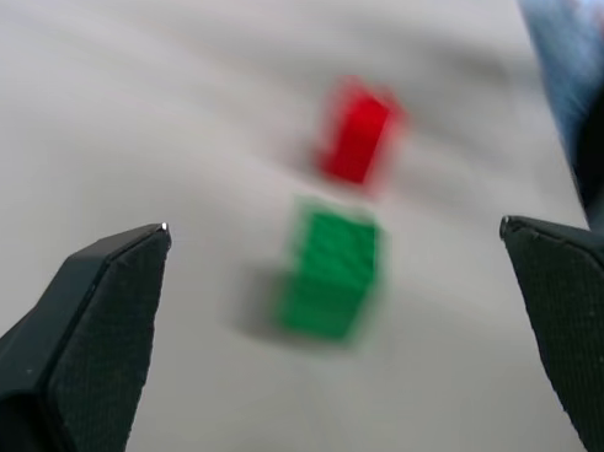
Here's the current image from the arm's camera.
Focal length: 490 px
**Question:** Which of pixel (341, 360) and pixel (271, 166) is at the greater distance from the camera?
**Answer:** Pixel (271, 166) sits farther back.

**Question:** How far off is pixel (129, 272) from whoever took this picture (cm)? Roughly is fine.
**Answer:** It's roughly 8 centimetres from the lens.

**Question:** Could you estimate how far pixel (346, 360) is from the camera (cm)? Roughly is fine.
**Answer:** Somewhere near 17 centimetres.

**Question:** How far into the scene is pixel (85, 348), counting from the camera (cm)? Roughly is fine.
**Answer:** 6 centimetres.

